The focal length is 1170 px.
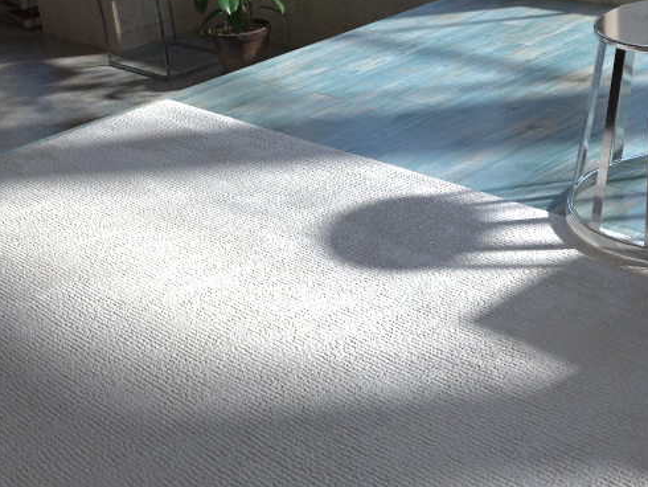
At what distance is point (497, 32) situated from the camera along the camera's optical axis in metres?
4.46

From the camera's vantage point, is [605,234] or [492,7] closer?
[605,234]

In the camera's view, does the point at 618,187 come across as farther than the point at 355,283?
Yes

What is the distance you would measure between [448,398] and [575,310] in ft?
1.37

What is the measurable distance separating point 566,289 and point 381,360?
1.55ft

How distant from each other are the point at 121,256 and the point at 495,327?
1033 millimetres

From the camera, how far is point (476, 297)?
8.50ft

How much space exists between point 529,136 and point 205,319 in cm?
127

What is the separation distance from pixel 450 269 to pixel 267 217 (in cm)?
60

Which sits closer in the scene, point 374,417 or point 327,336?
point 374,417

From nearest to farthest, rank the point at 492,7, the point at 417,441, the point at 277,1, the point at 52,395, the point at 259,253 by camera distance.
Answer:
the point at 417,441
the point at 52,395
the point at 259,253
the point at 492,7
the point at 277,1

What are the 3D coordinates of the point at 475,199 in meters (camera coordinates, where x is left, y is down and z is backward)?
(-0.39, -0.12, -3.06)

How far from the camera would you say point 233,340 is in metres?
2.54

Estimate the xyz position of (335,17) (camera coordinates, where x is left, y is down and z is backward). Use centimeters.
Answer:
(-6, -116, -597)

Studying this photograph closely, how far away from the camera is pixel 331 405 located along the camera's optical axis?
2264mm

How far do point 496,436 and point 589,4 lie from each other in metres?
2.97

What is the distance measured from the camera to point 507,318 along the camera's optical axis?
98.1 inches

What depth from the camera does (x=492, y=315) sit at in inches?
98.9

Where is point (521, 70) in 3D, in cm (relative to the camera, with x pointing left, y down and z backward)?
(-68, -59, -400)

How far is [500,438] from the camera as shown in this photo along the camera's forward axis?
6.91ft

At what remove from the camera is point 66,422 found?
232cm

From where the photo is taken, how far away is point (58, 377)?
97.8 inches

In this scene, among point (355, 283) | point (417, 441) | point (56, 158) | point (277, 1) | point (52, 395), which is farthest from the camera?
point (277, 1)
